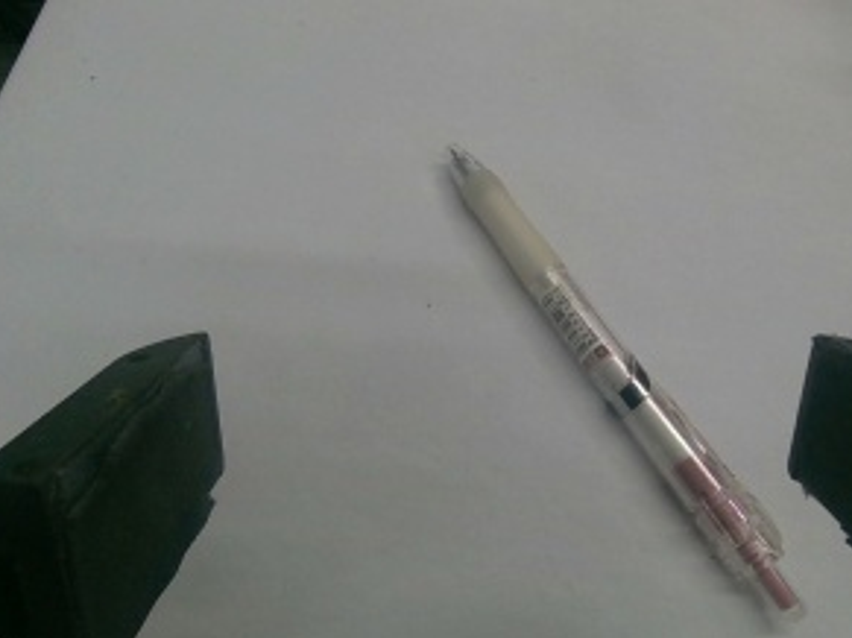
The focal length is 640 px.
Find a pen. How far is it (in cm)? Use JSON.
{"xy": [616, 387], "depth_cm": 15.7}
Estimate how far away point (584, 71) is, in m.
0.25
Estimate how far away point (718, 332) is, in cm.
18.6
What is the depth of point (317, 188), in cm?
18.5
